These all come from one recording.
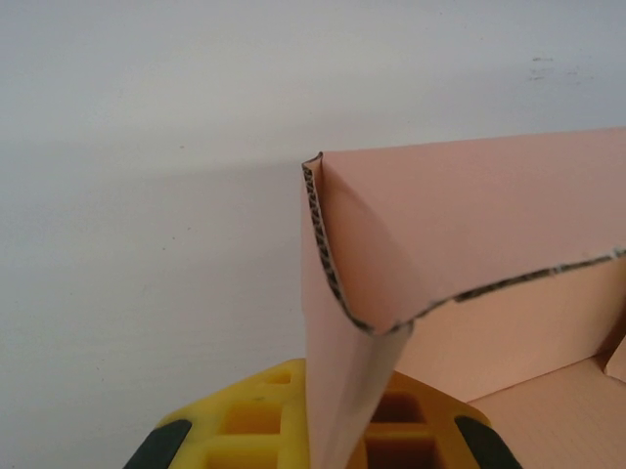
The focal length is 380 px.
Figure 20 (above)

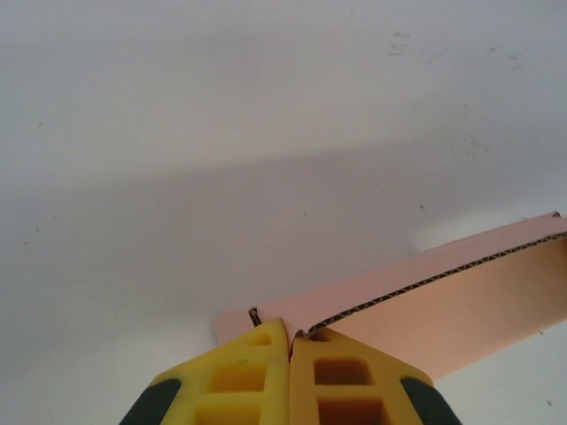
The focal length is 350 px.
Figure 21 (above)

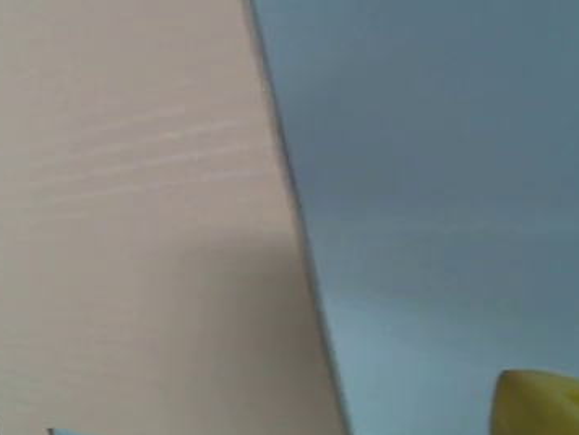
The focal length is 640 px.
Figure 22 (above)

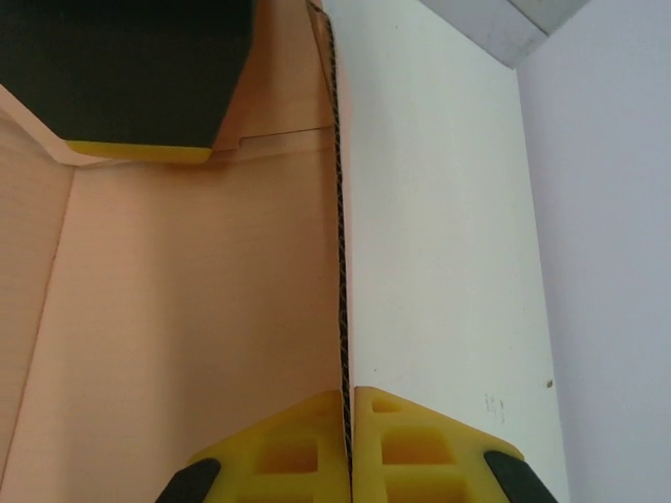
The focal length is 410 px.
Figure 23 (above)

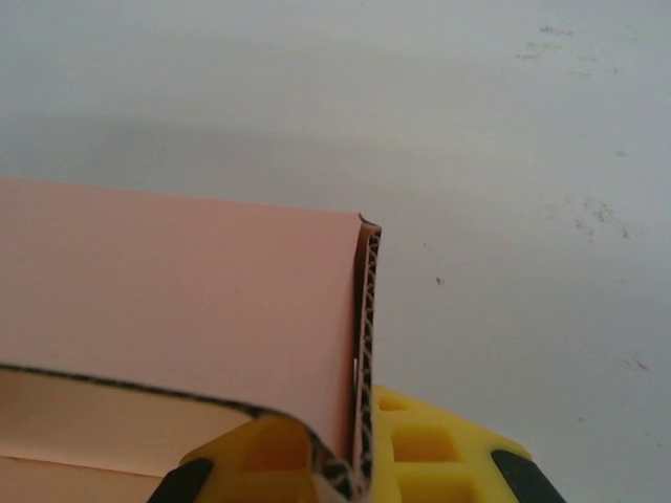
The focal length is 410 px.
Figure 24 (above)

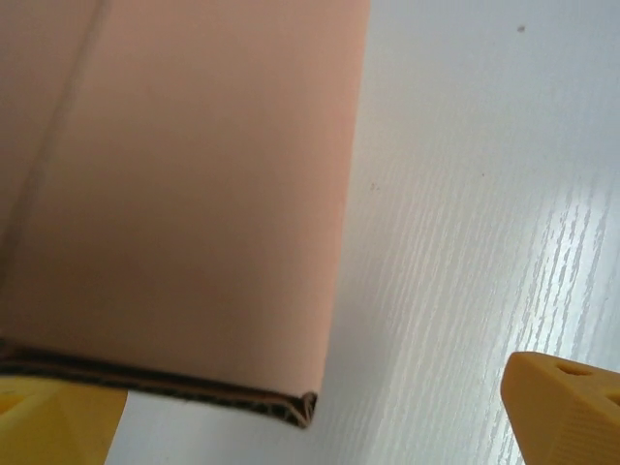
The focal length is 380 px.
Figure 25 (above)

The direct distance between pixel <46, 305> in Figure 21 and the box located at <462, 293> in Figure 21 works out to 20 cm.
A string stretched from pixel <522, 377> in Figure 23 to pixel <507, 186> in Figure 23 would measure 19 cm.
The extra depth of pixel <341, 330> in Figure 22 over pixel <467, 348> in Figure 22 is 7 cm.
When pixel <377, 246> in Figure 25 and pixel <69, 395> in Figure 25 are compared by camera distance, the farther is pixel <377, 246> in Figure 25.
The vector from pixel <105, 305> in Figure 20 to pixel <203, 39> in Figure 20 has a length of 23 cm.
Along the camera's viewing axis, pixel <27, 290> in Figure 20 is 20 cm out.
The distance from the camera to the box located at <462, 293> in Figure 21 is 13 cm.
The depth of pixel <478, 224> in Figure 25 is 16 cm.
